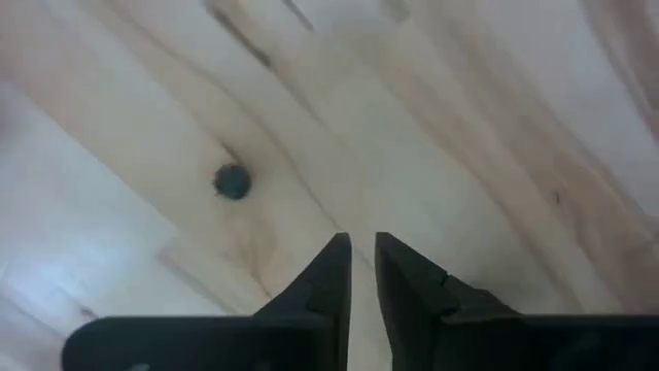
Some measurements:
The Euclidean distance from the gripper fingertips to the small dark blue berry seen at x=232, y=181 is 62 millimetres.
